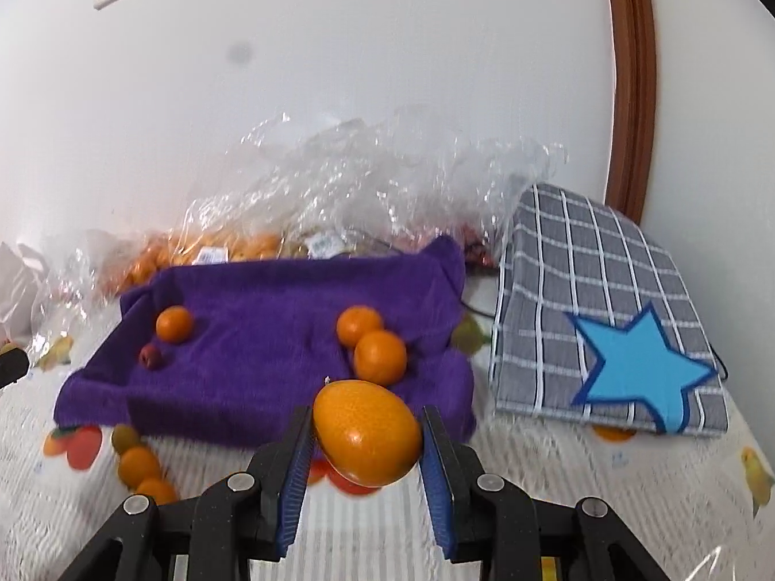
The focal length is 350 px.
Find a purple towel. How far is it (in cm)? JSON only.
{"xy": [261, 353], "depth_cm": 31.2}
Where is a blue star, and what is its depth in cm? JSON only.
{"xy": [637, 366], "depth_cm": 23.5}
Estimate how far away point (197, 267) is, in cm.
39.4
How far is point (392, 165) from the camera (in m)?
0.391
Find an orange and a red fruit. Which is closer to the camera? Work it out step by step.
Orange: pixel (369, 436), depth: about 9.6 cm
Red fruit: pixel (85, 444), depth: about 23.0 cm
Comparison: 9.6 < 23.0
Answer: orange
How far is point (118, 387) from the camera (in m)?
0.237
